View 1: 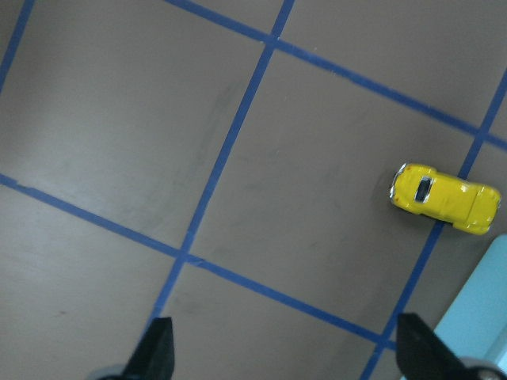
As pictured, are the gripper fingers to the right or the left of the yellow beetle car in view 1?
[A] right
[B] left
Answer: B
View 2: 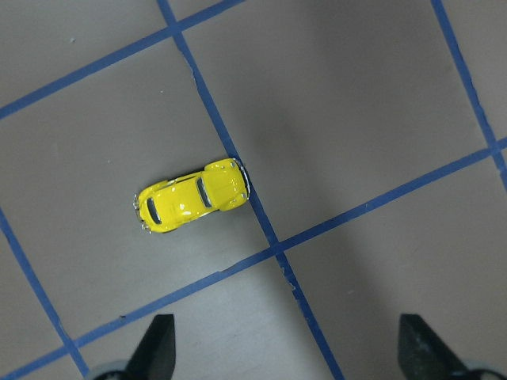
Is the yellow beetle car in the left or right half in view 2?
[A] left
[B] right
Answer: A
